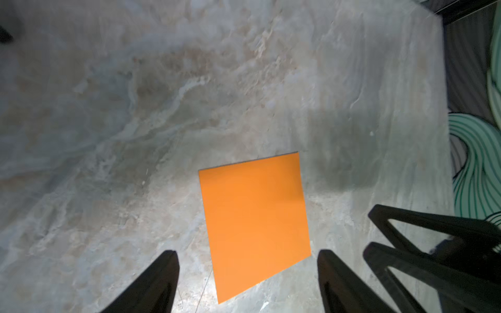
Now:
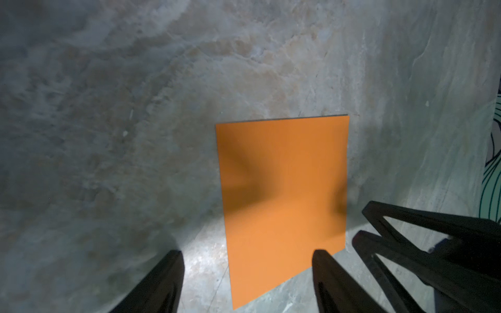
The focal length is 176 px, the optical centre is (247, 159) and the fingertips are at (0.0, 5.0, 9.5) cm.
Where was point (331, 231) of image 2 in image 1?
[296, 241]
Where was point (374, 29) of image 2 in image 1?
[310, 91]
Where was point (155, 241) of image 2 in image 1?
[161, 250]
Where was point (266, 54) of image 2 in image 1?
[229, 123]
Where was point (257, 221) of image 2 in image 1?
[233, 234]
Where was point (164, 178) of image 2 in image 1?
[166, 208]
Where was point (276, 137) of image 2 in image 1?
[242, 174]
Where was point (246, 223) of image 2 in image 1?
[224, 235]
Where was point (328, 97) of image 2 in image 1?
[279, 142]
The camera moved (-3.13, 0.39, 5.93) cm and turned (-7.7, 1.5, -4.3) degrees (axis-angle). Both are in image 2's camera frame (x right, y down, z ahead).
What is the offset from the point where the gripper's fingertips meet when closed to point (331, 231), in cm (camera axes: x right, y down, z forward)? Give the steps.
Same point in image 1: (296, 241)
Lens distortion: small
With the camera's turn undone = (296, 241) rotated by (7.7, -1.5, 4.3) degrees = (284, 216)
Disparity in x = 284 - 331 = -47 px
Pixels from centre = 284 - 247 = 37 px
Depth = (focal length * move right - pixels from centre * move ahead) / disparity = (176 * (-3.13) - 37 * 5.93) / (-47) = (-550.88 - 219.41) / (-47) = -770.29 / (-47) = 16.4 cm
Right of the camera ≈ 7.9 cm
Down from the camera ≈ 6.3 cm
Offset = (right, down, depth) - fingertips = (7.9, 6.3, 16.4) - (0.0, 5.0, 9.5) = (7.9, 1.3, 6.9) cm
Between the fingers? no
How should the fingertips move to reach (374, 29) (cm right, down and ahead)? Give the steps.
Same point in image 1: (310, 91)
Lens distortion: small
With the camera's turn undone = (310, 91) rotated by (7.7, -1.5, 4.3) degrees = (315, 68)
Disparity in x = 315 - 374 = -59 px
Pixels from centre = 315 - 247 = 68 px
Depth = (focal length * move right - pixels from centre * move ahead) / disparity = (176 * (-3.13) - 68 * 5.93) / (-59) = (-550.88 - 403.24) / (-59) = -954.12 / (-59) = 16.2 cm
Right of the camera ≈ 11.7 cm
Down from the camera ≈ -11.3 cm
Offset = (right, down, depth) - fingertips = (11.7, -11.3, 16.2) - (0.0, 5.0, 9.5) = (11.7, -16.3, 6.7) cm
Between the fingers? no
